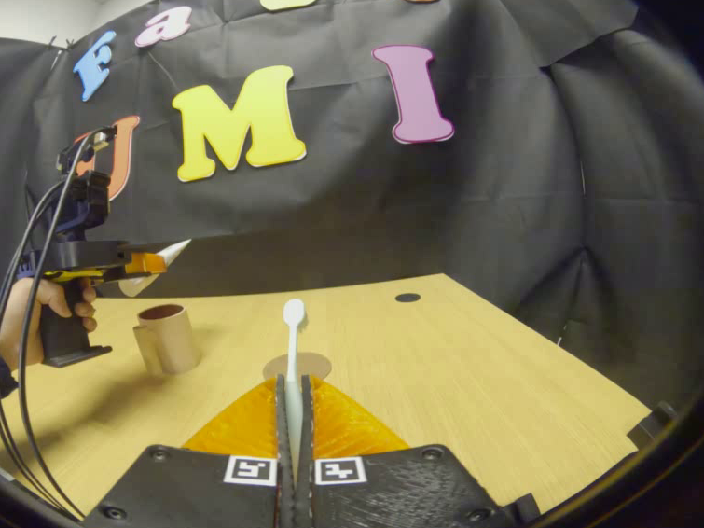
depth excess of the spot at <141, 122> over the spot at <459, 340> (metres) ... 0.208
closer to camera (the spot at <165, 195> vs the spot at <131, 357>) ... spot at <131, 357>
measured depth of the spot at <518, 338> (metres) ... 0.394
